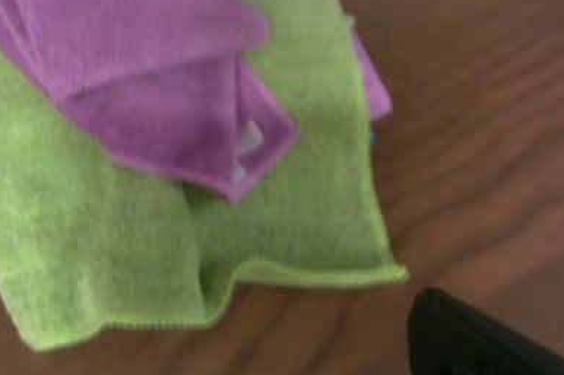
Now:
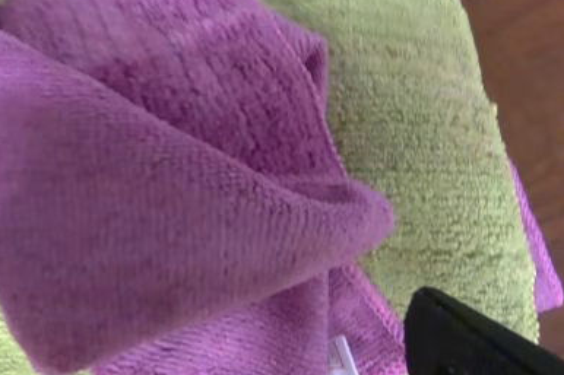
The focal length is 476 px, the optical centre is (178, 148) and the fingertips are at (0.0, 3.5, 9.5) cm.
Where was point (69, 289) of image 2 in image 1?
[79, 30]
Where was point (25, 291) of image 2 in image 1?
[54, 29]
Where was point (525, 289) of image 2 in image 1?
[356, 79]
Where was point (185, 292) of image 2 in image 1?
[145, 36]
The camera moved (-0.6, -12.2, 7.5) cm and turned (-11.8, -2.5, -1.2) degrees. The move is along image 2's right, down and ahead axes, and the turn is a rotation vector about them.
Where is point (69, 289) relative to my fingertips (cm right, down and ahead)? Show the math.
Match in image 1: (79, 30)
Lens distortion: small
Corrected for the turn = (79, 30) rotated by (11.8, 2.5, 1.2) degrees = (98, -82)
Parallax in y = -82 - 289 = -371 px
Pixels from centre = -82 - 148 = -230 px
Depth = (focal length * move down - pixels from centre * move ahead) / parallax = (476 * (-12.2) - (-230) * 7.5) / (-371) = (-5807.2 - (-1725)) / (-371) = -4082.2 / (-371) = 11.0 cm
Right of the camera = (x - centre x) * depth / focal length = (69 - 178) * 11.0 / 476 = -2.5 cm
Down from the camera = (y - centre y) * depth / focal length = (289 - 148) * 11.0 / 476 = 3.3 cm
From the fingertips = (right, down, depth) - fingertips = (-2.5, 3.3, 11.0) - (0.0, 3.5, 9.5) = (-2.5, -0.2, 1.5) cm
Is that point where the fingertips would close? maybe
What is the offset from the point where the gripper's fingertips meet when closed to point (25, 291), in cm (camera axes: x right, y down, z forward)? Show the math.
Match in image 1: (54, 29)
Lens distortion: small
Corrected for the turn = (54, 29) rotated by (11.8, 2.5, 1.2) degrees = (71, -83)
Parallax in y = -83 - 291 = -374 px
Pixels from centre = -83 - 148 = -231 px
Depth = (focal length * move down - pixels from centre * move ahead) / parallax = (476 * (-12.2) - (-231) * 7.5) / (-374) = (-5807.2 - (-1732.5)) / (-374) = -4074.7 / (-374) = 10.9 cm
Right of the camera = (x - centre x) * depth / focal length = (25 - 178) * 10.9 / 476 = -3.5 cm
Down from the camera = (y - centre y) * depth / focal length = (291 - 148) * 10.9 / 476 = 3.3 cm
From the fingertips = (right, down, depth) - fingertips = (-3.5, 3.3, 10.9) - (0.0, 3.5, 9.5) = (-3.5, -0.2, 1.4) cm
Is that point where the fingertips would close? maybe
